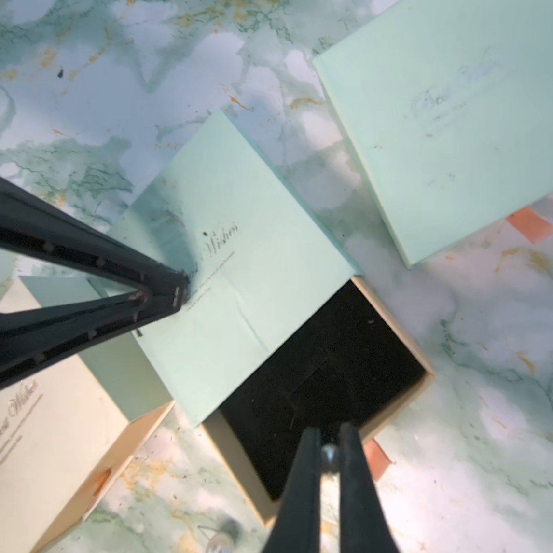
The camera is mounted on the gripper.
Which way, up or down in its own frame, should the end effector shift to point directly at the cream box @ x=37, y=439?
Down.
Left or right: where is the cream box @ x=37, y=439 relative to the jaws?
Left.
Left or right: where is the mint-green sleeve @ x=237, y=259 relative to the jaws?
Left.
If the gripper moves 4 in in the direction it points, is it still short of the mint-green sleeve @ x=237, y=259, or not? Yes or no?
No.
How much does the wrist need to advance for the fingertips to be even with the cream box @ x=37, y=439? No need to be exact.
4 cm.
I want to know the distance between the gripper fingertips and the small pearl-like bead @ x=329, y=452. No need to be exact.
1 cm.
